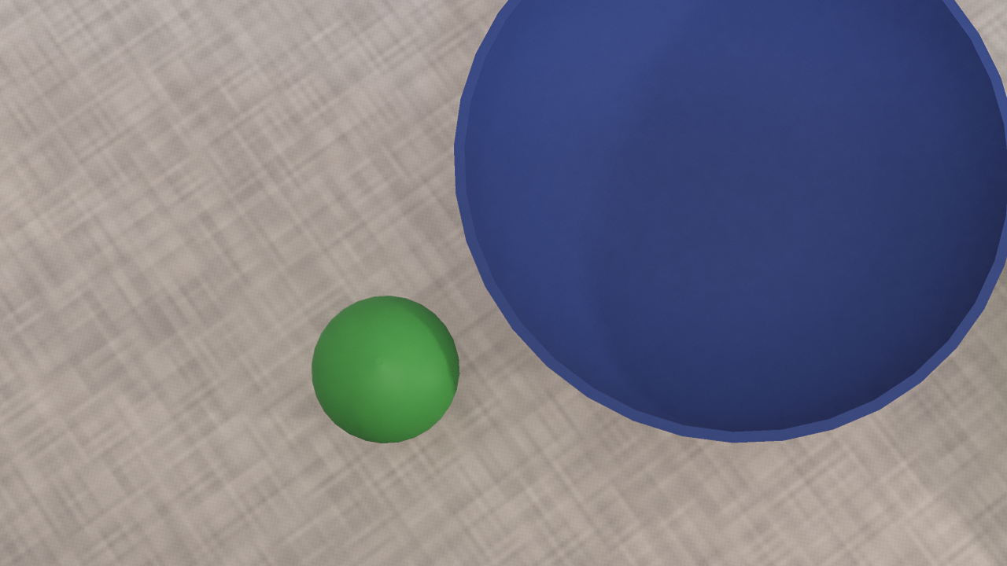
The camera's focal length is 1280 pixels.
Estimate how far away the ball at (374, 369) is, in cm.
35.5
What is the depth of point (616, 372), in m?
0.369
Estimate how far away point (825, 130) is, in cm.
40.1
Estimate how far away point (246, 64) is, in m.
0.408
